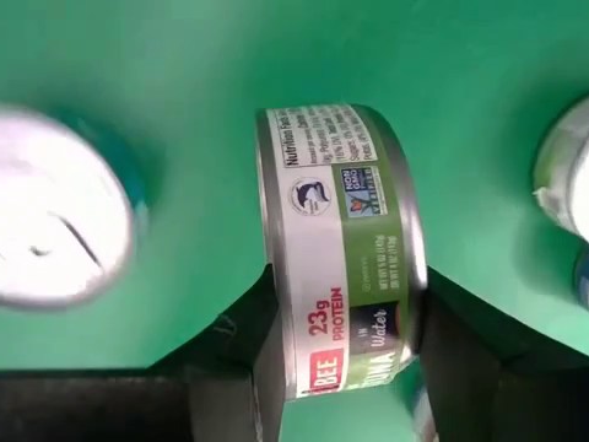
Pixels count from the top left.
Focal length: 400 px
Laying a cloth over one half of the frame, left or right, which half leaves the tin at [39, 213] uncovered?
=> right
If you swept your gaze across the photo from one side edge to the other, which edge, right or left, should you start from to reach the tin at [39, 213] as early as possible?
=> left
